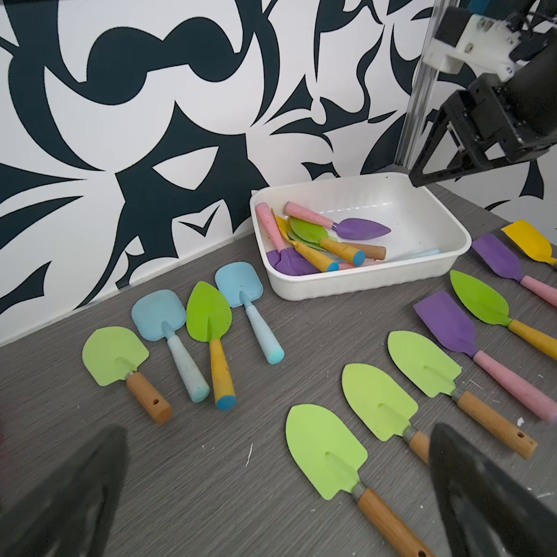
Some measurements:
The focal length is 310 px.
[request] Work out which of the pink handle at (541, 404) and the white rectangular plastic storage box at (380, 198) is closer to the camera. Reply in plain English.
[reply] I'd say the pink handle.
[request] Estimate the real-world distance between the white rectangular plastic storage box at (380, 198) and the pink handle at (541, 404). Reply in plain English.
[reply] It comes to 433 mm.
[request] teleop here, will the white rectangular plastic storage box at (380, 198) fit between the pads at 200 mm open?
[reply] no
